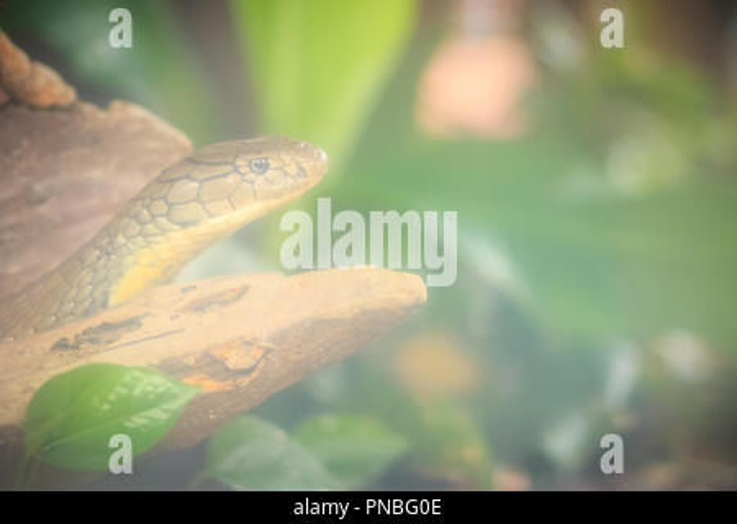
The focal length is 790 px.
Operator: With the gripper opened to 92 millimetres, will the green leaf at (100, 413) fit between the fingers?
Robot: Yep
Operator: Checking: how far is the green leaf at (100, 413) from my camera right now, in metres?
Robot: Somewhere near 0.31 metres.
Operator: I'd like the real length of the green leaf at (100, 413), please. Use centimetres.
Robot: Estimated 7 centimetres.
